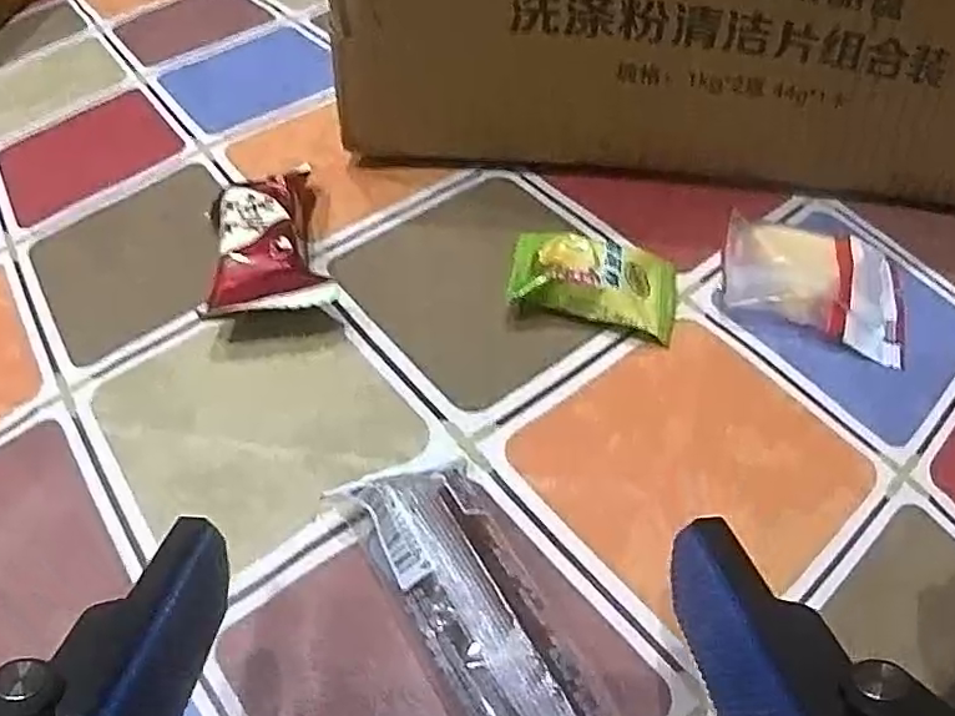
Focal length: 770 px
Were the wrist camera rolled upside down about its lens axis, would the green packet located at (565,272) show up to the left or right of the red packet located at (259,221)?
left

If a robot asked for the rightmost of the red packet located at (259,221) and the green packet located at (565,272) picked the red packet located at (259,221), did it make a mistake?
yes

